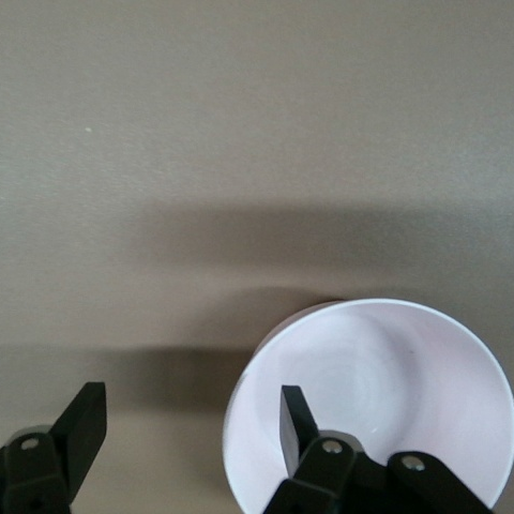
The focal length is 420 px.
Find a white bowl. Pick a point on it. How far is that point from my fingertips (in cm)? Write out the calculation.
Where the fingertips would meet: pixel (192, 418), depth ≈ 16.4 cm
White bowl: pixel (392, 374), depth ≈ 20.1 cm
Ahead = object depth − fingertip depth = 20.1 − 16.4 = 3.7 cm
Right of the fingertips ≈ 9.5 cm
Down from the fingertips ≈ -0.7 cm
Straight-line distance = √(ahead² + right² + down²) = √(3.7² + 9.5² + (-0.7)²) = 10.2 cm
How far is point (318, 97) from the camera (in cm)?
19.1
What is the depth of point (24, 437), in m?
0.114
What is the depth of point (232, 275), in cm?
20.0
